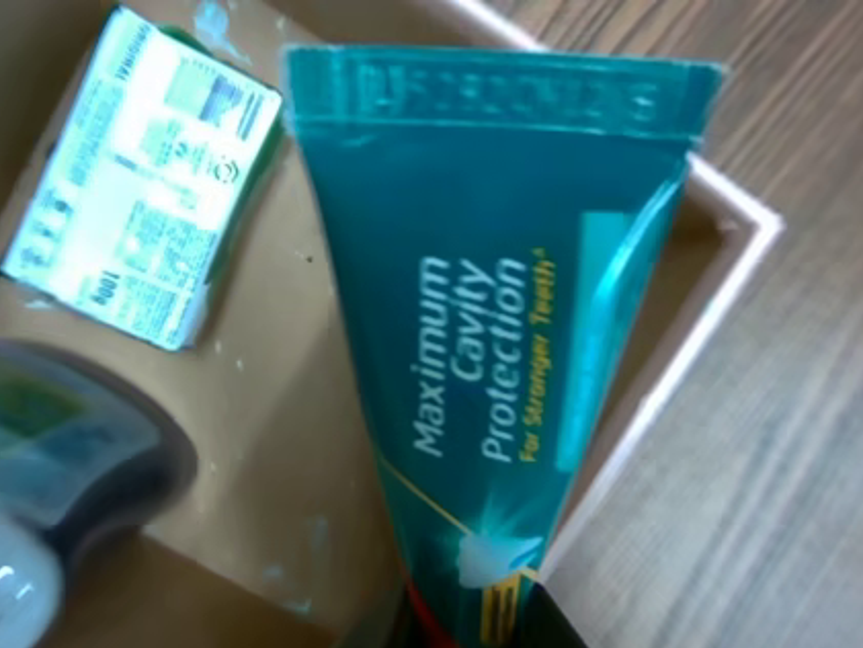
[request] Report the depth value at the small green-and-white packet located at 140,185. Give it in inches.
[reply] 7.8 inches
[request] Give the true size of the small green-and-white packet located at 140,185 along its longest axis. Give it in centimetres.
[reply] 8.7 centimetres
